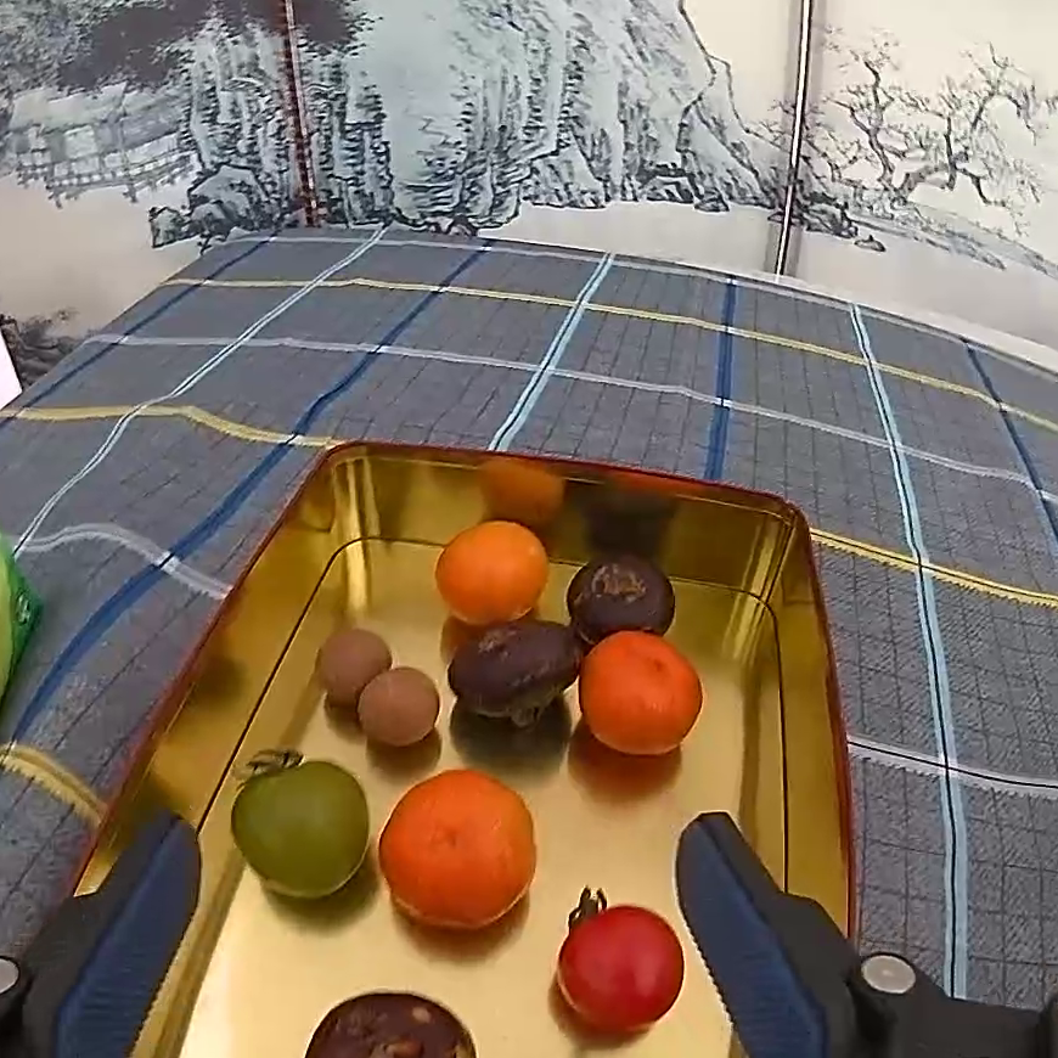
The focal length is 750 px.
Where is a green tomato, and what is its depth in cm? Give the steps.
Location: (297, 816)
Edge pixels: (231, 816), (369, 838)
Apparent size = √((369 - 231)² + (838 - 816)²) = 140 px
Real size ≈ 3.7 cm
Depth = focal length · real size / apparent size = 750 · 3.7 / 140 = 19.8 cm
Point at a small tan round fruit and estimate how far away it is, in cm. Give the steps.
Location: (398, 707)
Edge pixels: (358, 706), (439, 706)
Apparent size = 439 - 358 = 81 px
Real size ≈ 2.5 cm
Depth = focal length · real size / apparent size = 750 · 2.5 / 81 = 23.1 cm
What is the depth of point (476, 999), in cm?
18.2
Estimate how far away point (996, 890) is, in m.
0.183
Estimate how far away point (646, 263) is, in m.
0.550
